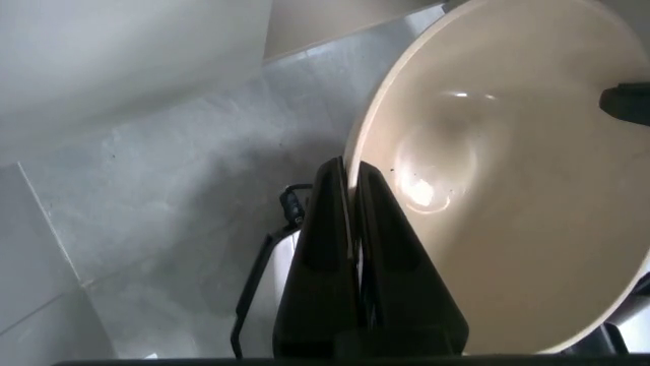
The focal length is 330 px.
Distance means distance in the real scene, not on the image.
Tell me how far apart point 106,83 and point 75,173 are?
0.334 meters

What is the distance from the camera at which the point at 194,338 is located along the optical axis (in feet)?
2.124

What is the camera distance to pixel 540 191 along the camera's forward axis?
15.9 cm

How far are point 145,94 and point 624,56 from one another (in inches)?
17.56

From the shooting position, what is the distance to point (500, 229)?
0.164m

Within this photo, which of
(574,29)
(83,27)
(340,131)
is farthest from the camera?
(340,131)

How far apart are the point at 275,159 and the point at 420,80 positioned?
0.537 metres

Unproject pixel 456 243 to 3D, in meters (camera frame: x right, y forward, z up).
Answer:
(0.067, 0.167, -0.029)

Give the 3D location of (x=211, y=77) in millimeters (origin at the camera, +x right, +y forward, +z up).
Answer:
(-154, 454, 148)

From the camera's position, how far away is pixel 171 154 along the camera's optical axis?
0.611 meters

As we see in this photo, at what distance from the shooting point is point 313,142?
671 millimetres

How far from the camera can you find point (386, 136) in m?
0.146

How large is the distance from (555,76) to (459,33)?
0.182ft

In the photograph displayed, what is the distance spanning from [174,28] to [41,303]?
46.6 centimetres

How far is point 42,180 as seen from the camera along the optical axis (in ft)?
1.848

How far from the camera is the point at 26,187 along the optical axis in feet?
1.815

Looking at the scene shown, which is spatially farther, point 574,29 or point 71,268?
point 71,268

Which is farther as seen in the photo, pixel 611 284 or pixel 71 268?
pixel 71 268

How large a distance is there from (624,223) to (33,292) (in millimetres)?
660

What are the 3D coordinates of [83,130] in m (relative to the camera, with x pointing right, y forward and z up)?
(-0.329, 0.450, 0.075)

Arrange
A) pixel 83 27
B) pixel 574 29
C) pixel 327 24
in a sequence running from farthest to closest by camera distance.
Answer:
pixel 327 24, pixel 83 27, pixel 574 29

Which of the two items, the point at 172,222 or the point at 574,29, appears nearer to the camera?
the point at 574,29

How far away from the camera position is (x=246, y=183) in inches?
25.41
